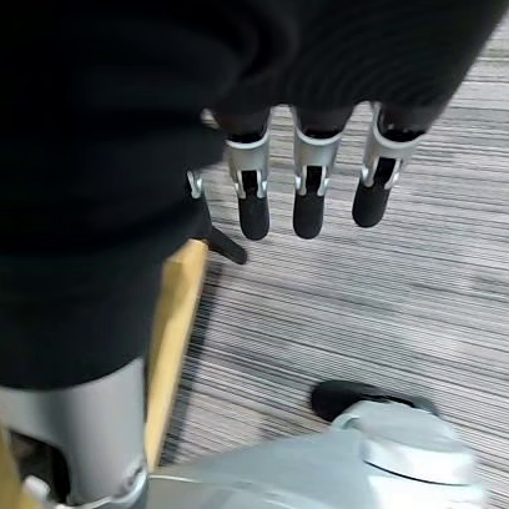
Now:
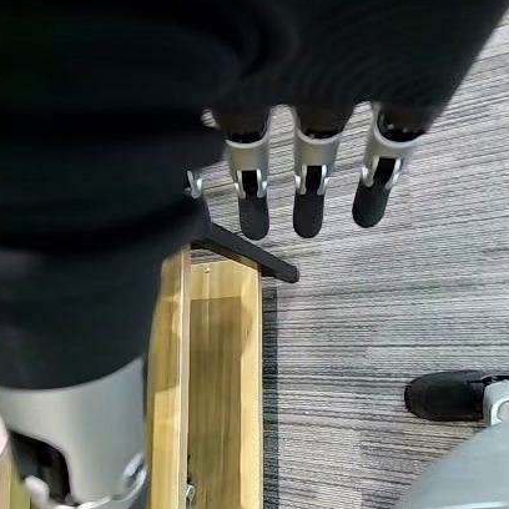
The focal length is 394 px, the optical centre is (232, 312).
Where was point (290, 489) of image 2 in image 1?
[188, 452]
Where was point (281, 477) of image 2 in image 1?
[183, 440]
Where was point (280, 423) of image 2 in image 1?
[194, 391]
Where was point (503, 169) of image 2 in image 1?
[448, 215]
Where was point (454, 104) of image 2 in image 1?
[427, 140]
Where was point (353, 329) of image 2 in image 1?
[282, 323]
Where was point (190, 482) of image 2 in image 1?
hidden
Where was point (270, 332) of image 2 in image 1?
[206, 304]
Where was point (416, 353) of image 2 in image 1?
[330, 358]
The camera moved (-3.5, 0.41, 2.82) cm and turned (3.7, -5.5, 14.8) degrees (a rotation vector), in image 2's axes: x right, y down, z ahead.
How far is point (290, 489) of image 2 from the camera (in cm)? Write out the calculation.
In image 1: (188, 452)
Lens distortion: small
Corrected for the turn = (188, 452) rotated by (-3.7, 5.5, -14.8) degrees = (266, 483)
Parallax in x = 266 - 290 = -24 px
Pixels from centre = 266 - 232 = 34 px
Depth = (focal length * move right - pixels from centre * move ahead) / parallax = (394 * (-3.5) - 34 * 2.82) / (-24) = (-1379 - 95.88) / (-24) = -1474.88 / (-24) = 61.5 cm
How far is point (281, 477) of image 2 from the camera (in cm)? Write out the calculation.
In image 1: (183, 440)
Lens distortion: small
Corrected for the turn = (183, 440) rotated by (-3.7, 5.5, -14.8) degrees = (258, 472)
Parallax in x = 258 - 281 = -23 px
Pixels from centre = 258 - 232 = 26 px
Depth = (focal length * move right - pixels from centre * move ahead) / parallax = (394 * (-3.5) - 26 * 2.82) / (-23) = (-1379 - 73.32) / (-23) = -1452.32 / (-23) = 63.1 cm
